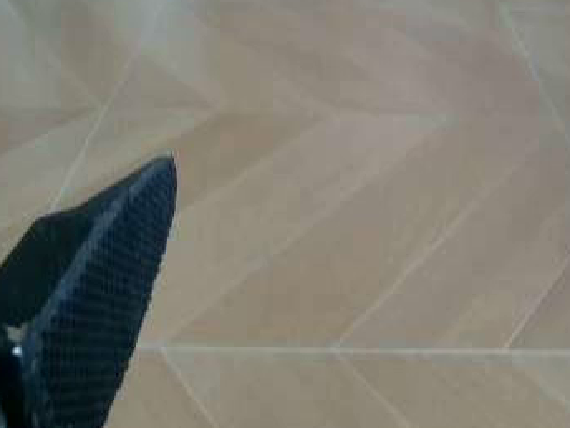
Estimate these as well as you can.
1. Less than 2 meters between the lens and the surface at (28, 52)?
Yes
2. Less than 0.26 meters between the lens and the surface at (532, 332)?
No
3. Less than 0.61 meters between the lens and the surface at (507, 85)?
No
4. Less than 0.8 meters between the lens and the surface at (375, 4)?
No
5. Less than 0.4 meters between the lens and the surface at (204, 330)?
No
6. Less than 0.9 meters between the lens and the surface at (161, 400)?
Yes
